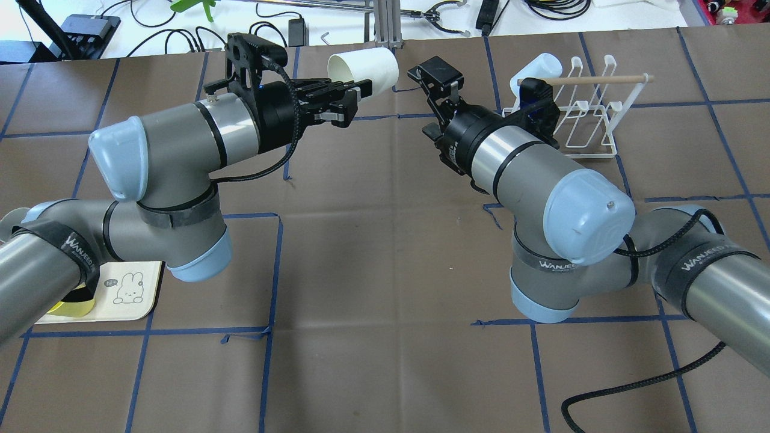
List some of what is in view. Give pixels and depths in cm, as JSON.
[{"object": "black power adapter", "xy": [298, 29], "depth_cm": 121.6}]
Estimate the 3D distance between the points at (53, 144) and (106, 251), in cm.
75.0
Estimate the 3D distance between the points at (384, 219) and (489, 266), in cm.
23.2
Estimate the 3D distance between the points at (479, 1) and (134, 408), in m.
1.296
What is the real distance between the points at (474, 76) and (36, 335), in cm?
108.2
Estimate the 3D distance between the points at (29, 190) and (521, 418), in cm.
114.3
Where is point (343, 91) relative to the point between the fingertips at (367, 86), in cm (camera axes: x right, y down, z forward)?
-2.9, 2.0, -4.4
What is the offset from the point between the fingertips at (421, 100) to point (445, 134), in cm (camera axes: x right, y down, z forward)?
1.9, 6.8, -10.4
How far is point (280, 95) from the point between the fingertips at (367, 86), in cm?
15.1
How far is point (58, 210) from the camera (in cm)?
46.5
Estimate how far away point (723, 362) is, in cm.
73.5
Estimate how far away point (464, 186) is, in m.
0.900
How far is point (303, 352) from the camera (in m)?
0.775
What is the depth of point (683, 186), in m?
0.869
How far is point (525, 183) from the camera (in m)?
0.390
